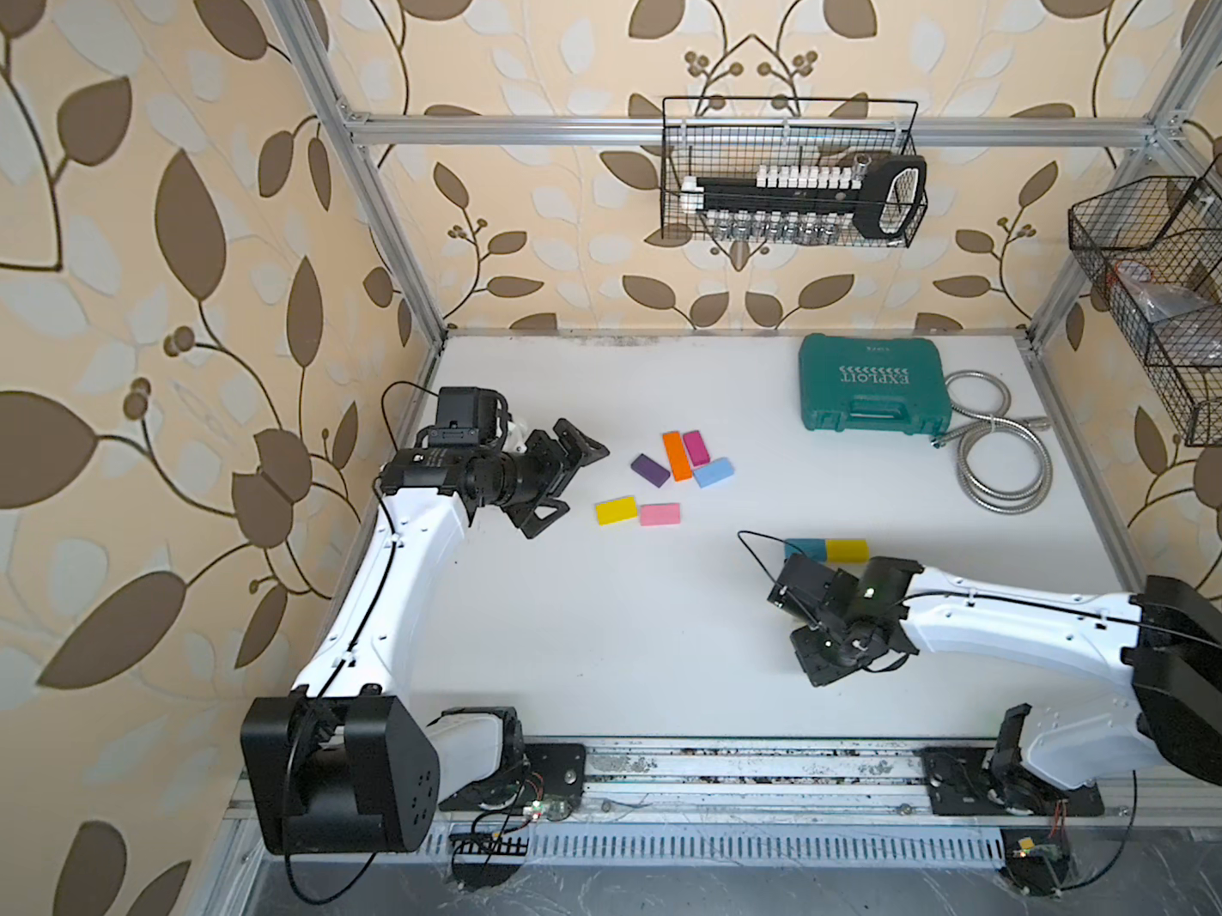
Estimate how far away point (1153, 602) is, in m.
0.455
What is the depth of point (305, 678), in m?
0.417
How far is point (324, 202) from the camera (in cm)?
93.0
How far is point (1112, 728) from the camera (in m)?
0.518
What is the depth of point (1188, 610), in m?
0.445
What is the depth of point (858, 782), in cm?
75.5
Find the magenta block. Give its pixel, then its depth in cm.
(699, 454), 104.8 cm
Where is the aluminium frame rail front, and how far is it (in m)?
(680, 781), 0.756 m
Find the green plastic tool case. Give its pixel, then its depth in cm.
(847, 382), 108.6 cm
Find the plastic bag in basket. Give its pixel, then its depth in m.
(1189, 322), 0.706 m
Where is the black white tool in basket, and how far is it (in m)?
(781, 204), 0.860 m
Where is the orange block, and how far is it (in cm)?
(673, 440), 106.6 cm
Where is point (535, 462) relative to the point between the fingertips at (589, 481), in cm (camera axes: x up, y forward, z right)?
3.4, -9.1, -4.5
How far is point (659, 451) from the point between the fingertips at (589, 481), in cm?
25.9
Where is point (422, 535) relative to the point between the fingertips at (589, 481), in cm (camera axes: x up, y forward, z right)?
-0.3, -30.0, -8.2
